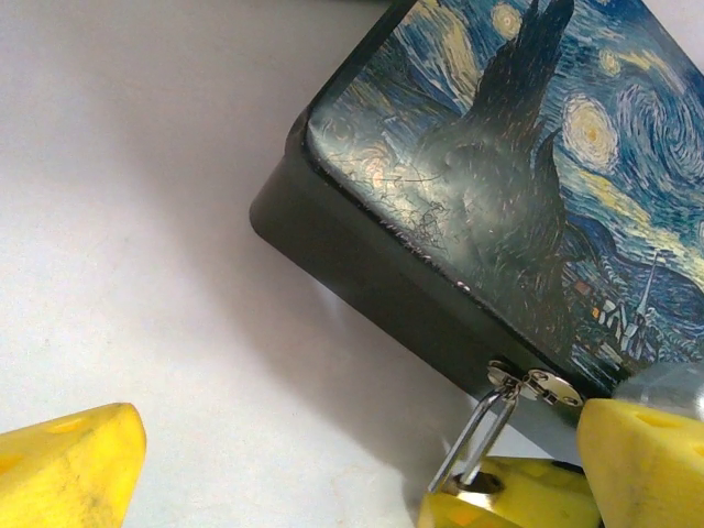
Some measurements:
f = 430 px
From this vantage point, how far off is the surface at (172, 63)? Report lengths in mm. The camera is 191 mm from the surface at (172, 63).
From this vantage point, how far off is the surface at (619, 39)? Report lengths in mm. The camera is 184 mm from the surface at (619, 39).
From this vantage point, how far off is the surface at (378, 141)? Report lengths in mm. The camera is 126 mm from the surface at (378, 141).
